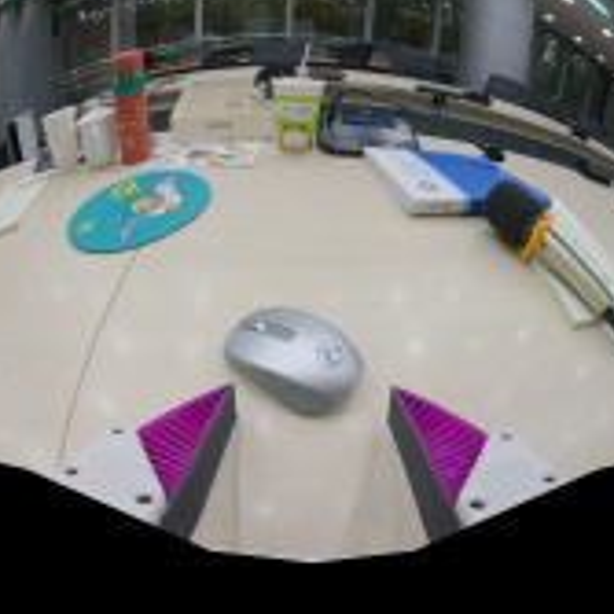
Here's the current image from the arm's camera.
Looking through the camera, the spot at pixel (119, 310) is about 0.26 m away.
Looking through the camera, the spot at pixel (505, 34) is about 2.08 m away.
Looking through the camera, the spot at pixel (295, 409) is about 0.21 m away.
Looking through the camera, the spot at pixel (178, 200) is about 0.39 m away.
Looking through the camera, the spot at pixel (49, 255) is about 0.31 m away.
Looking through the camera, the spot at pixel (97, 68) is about 3.03 m away.
